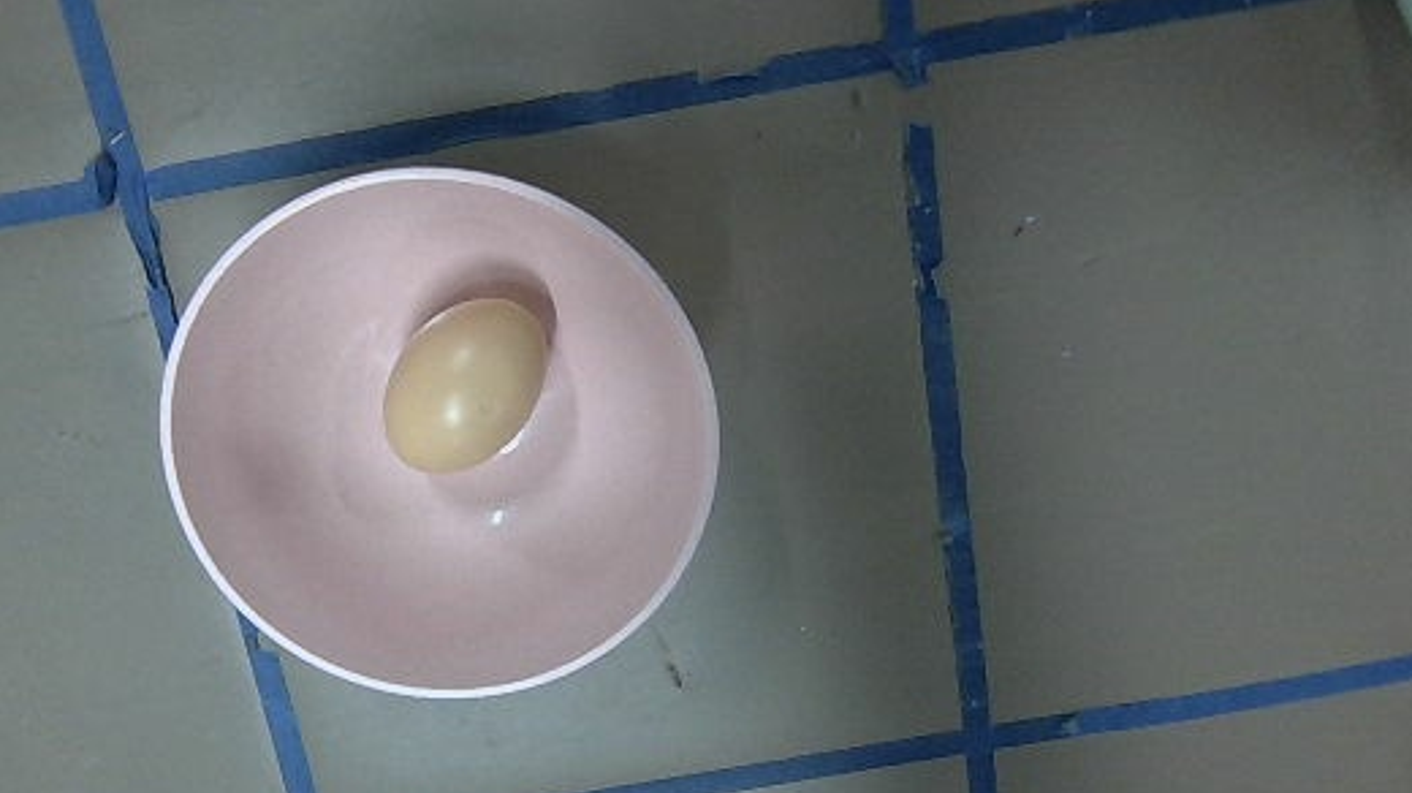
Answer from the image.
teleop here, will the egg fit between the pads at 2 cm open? No.
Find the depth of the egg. 36.2 cm.
